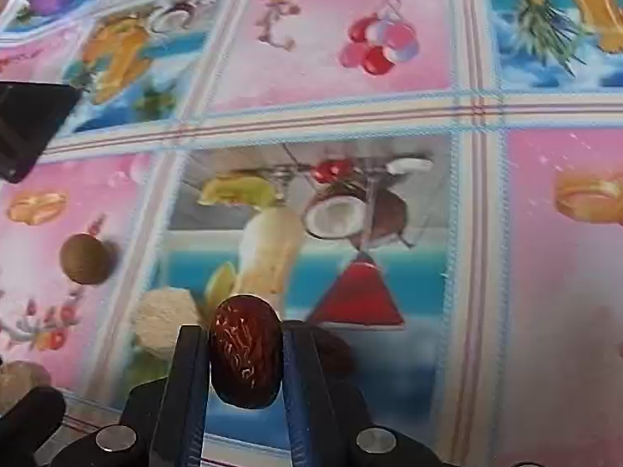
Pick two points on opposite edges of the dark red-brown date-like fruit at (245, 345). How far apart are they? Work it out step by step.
Physical span ≈ 2.8 cm
Edge pixels: (245, 295), (245, 408)
Span in pixels = 408 - 295 = 113 px
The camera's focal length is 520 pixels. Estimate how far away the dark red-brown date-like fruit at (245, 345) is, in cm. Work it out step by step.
Depth = focal length × physical span / span in pixels = 520 × 2.8 / 113 = 12.9 cm
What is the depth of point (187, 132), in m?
0.262
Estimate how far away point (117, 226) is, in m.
0.248
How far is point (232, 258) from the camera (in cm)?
20.9
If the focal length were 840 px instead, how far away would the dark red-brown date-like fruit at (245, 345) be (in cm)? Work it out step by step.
Depth = focal length × physical span / span in pixels = 840 × 2.8 / 113 = 20.8 cm
